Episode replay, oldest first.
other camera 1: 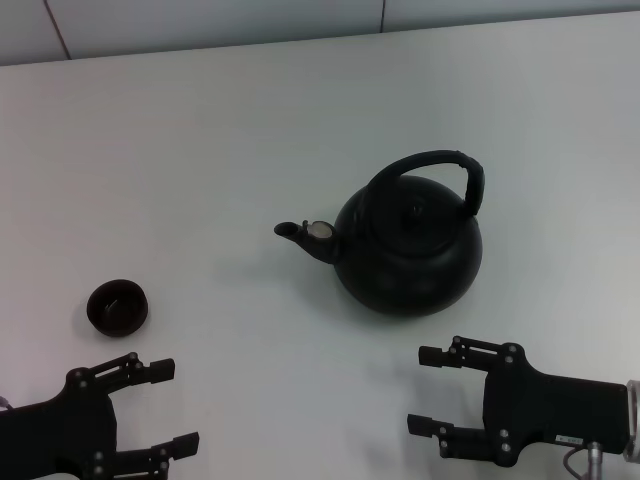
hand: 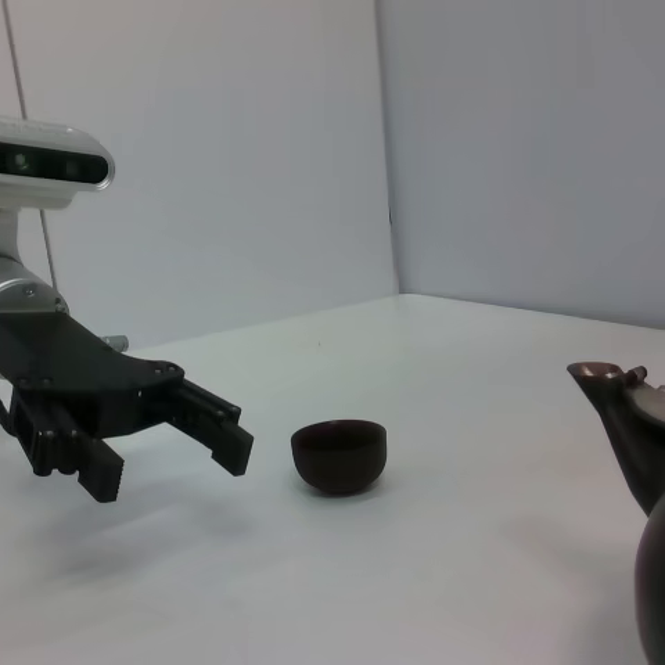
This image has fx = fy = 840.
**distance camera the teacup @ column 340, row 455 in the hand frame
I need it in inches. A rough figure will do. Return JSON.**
{"result_in": 17}

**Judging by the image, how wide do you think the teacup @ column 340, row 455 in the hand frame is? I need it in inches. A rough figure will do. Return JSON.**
{"result_in": 2}

